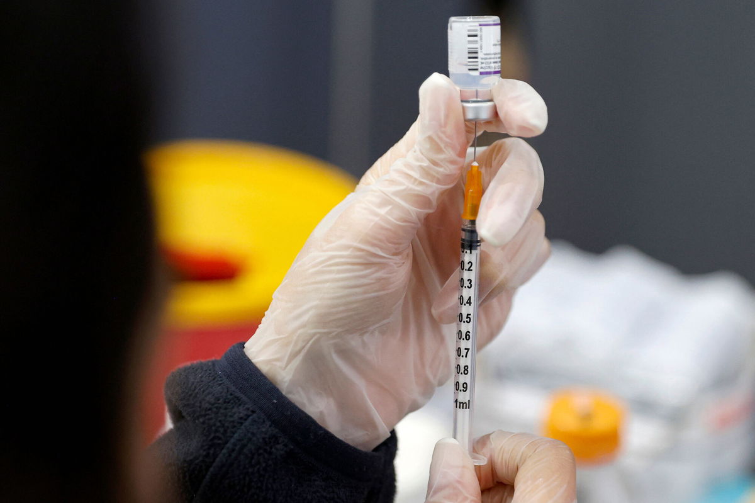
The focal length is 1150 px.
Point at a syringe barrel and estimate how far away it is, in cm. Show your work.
Pixel: (467, 337)
Opposite edges: (469, 220), (473, 460)
Apparent span = √((473 − 469)² + (460 − 220)²) = 240 px
Physical span ≈ 8.5 cm
Distance from the camera = focal length × physical span ÷ apparent span = 1150 × 8.5 ÷ 240 = 40.7 cm
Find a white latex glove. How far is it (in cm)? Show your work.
Pixel: (404, 267)
Opposite edges: (305, 409), (531, 89)
Apparent span = √((531 − 305)² + (409 − 89)²) = 392 px
Physical span ≈ 13.7 cm
Distance from the camera = focal length × physical span ÷ apparent span = 1150 × 13.7 ÷ 392 = 40.2 cm
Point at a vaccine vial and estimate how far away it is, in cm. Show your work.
Pixel: (475, 62)
Opposite edges: (472, 16), (478, 119)
Apparent span = √((478 − 472)² + (119 − 16)²) = 103 px
Physical span ≈ 3.4 cm
Distance from the camera = focal length × physical span ÷ apparent span = 1150 × 3.4 ÷ 103 = 38.0 cm
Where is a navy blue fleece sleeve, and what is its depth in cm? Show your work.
Pixel: (259, 443)
Opposite edges: (168, 409), (392, 488)
Apparent span = √((392 − 168)² + (488 − 409)²) = 238 px
Physical span ≈ 8.1 cm
Distance from the camera = focal length × physical span ÷ apparent span = 1150 × 8.1 ÷ 238 = 39.1 cm
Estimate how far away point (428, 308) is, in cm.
43.4
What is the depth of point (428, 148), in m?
0.387
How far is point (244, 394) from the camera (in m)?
0.389
